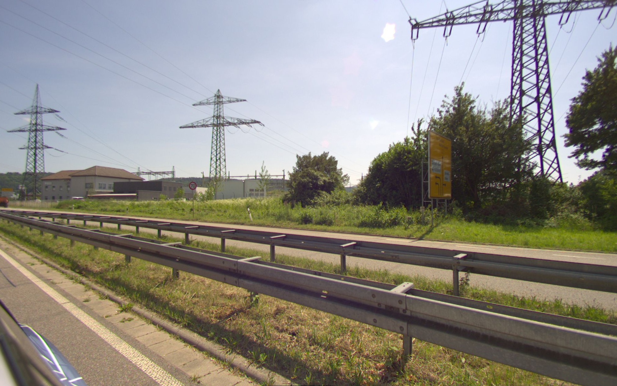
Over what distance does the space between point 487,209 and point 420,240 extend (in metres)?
8.44

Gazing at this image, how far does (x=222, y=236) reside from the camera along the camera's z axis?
8544 mm

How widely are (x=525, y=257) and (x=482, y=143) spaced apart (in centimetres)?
1413

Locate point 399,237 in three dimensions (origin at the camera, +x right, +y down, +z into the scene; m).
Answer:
(4.59, 2.12, 15.41)

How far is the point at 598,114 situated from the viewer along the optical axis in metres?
22.5

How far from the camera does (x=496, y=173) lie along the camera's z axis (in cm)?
2140

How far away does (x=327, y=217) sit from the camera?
66.0 ft

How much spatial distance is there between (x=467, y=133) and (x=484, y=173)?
220 inches

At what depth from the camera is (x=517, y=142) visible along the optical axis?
2008cm

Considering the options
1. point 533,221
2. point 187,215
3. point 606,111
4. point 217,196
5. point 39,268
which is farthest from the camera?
point 217,196

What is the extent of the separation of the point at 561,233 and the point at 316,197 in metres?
19.2

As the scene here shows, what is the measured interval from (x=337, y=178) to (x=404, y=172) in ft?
24.4

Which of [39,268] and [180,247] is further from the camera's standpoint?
[180,247]

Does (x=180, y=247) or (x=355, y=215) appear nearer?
(x=180, y=247)

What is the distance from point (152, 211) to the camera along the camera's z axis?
37471 mm

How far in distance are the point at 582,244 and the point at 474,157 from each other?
10.4 metres

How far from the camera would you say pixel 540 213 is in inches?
760

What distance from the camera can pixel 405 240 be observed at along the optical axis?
14670 millimetres

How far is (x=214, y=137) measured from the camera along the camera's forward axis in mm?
65362

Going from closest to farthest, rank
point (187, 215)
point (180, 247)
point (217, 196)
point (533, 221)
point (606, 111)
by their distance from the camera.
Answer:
1. point (180, 247)
2. point (533, 221)
3. point (606, 111)
4. point (187, 215)
5. point (217, 196)

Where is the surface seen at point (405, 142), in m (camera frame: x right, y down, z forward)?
(7.60, -3.60, 23.96)

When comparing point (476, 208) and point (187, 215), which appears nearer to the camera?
point (476, 208)

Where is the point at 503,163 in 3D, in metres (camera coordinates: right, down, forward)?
(12.80, -1.75, 20.51)
